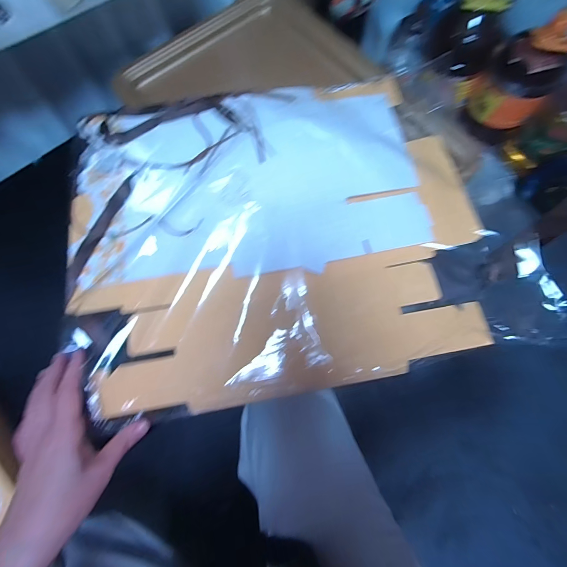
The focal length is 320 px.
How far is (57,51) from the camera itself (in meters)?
0.443

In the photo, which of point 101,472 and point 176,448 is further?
point 176,448

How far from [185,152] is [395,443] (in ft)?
2.476

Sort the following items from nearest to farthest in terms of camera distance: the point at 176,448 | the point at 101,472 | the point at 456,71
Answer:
1. the point at 101,472
2. the point at 176,448
3. the point at 456,71

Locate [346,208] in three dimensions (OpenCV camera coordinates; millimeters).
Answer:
(81, -97, 396)

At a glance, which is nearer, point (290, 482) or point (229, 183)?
point (229, 183)

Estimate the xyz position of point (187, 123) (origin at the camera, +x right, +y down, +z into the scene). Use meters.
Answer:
(-0.134, -0.227, 0.428)

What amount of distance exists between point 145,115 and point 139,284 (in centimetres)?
27.1

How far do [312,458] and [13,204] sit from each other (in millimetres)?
747

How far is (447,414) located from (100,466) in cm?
74.4

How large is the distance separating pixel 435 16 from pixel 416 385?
1059mm

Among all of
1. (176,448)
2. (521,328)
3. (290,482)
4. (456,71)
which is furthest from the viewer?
(456,71)

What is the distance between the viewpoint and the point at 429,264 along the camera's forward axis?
371 mm

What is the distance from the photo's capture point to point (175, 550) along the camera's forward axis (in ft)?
2.214

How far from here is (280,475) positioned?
0.493 m

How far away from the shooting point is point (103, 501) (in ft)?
2.023

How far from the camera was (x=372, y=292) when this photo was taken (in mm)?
363

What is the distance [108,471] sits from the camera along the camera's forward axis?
0.977 ft

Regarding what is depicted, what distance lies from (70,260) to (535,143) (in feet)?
3.854

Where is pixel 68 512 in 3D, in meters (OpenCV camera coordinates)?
(-0.173, 0.184, 0.268)

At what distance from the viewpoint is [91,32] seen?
0.454m

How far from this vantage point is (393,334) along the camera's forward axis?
35.3 cm

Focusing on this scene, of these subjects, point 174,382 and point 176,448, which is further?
point 176,448
